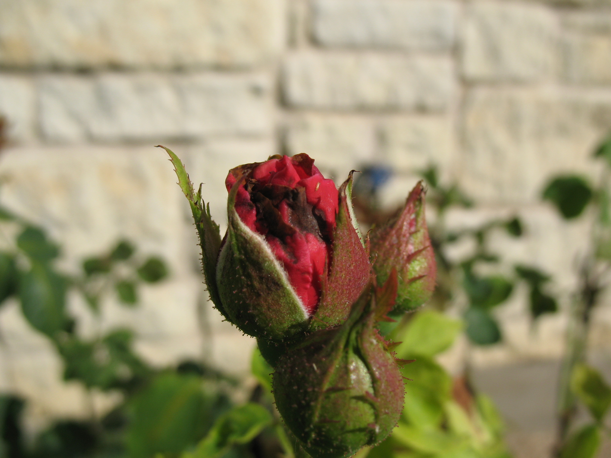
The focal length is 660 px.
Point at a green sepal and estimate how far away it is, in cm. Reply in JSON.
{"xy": [203, 229], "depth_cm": 11.0}
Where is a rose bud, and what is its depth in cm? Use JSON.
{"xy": [281, 249], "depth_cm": 10.6}
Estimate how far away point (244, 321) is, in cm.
10.8
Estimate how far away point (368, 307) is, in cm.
10.2
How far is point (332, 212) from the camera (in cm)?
10.8
